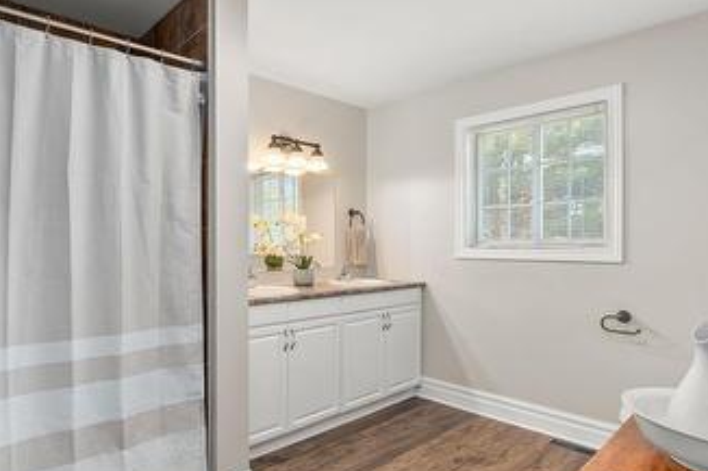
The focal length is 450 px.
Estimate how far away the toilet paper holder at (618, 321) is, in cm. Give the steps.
Edge pixels: (598, 321), (643, 327)
Physical span: about 25.0 cm
Apparent span = sqrt((643 - 598)^2 + (327 - 321)^2) = 45 px
Depth = focal length * physical span / apparent span = 450 * 25.0 / 45 = 250.0 cm
